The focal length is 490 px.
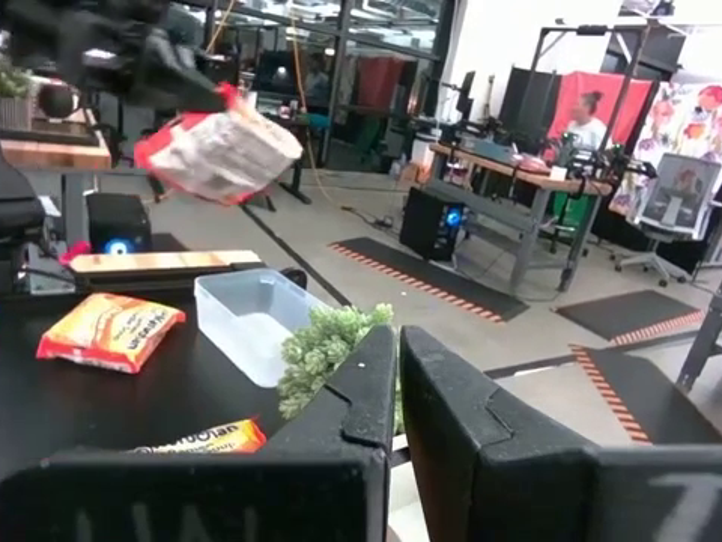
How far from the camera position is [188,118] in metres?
0.42

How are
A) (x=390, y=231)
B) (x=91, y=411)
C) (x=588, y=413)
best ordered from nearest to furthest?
(x=91, y=411)
(x=588, y=413)
(x=390, y=231)

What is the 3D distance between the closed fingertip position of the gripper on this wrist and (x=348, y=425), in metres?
0.05

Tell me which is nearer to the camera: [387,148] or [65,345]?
[65,345]

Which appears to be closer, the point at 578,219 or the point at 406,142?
the point at 578,219

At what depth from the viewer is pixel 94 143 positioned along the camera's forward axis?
158.0 cm

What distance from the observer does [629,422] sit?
2.14 m

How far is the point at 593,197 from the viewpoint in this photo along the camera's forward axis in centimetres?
339.8

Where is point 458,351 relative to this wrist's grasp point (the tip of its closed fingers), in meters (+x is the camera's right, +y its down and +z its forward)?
(0.482, 0.390, 2.377)

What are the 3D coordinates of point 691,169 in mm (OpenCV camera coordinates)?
(2866, -880, 4202)

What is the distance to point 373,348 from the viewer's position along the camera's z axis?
91mm

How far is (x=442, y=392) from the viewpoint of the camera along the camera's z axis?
73 mm

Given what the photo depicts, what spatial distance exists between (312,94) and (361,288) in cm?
277.9

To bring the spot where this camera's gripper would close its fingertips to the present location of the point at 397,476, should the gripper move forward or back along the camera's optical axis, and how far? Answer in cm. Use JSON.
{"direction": "forward", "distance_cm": 29.8}

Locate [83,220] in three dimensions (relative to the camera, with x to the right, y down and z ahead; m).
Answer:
(-0.996, -0.181, 1.741)

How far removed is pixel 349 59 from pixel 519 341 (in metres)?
3.60

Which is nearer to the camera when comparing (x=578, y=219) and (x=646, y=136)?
(x=578, y=219)

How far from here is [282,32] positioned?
15.267 feet

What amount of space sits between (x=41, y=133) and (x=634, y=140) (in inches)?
194.20

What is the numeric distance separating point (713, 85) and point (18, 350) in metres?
5.46

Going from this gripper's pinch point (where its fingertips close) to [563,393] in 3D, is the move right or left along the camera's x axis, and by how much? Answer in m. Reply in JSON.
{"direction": "right", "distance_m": 0.932}

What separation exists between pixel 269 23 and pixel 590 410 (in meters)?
4.25

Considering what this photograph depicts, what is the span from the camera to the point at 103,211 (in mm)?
2070

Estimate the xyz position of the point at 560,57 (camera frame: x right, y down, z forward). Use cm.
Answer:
(179.0, -191.0, 435.3)

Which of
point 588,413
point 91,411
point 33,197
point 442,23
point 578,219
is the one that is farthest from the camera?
point 442,23

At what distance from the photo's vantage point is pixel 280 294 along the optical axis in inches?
27.02

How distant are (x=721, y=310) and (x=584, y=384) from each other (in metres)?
0.77
